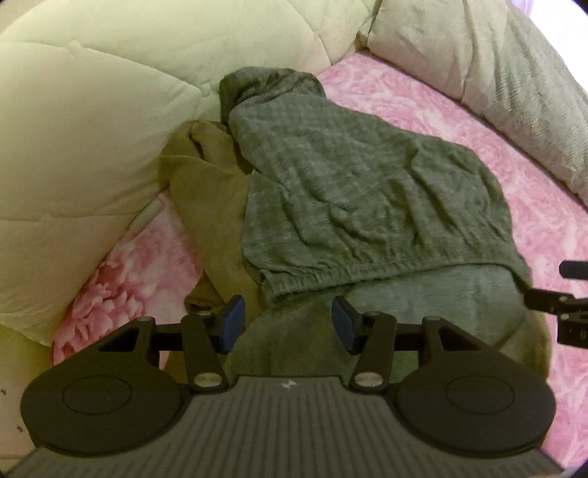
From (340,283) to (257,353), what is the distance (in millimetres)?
73

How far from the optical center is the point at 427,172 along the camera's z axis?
0.244 meters

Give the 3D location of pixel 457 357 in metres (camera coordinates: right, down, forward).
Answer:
(0.048, 0.034, 0.062)

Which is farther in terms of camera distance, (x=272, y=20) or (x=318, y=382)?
(x=272, y=20)

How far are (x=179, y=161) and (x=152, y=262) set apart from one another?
0.351 ft

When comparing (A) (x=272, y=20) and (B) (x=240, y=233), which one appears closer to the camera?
(B) (x=240, y=233)

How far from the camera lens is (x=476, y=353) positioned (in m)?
0.062

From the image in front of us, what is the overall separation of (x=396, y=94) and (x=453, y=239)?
12.67 inches

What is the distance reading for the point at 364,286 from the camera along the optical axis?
17.7 centimetres

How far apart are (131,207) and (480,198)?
0.385m

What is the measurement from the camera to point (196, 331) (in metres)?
0.086

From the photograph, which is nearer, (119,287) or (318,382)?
(318,382)

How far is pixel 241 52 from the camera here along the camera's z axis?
27.8 cm

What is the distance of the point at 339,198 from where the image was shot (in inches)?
9.11

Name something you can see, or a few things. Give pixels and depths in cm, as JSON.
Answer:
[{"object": "grey checked garment", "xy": [368, 191], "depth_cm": 23.4}]

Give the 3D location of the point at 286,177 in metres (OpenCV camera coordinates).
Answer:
(-0.002, -0.052, 0.238)

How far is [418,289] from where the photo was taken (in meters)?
0.167

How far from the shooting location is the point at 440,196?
214 mm
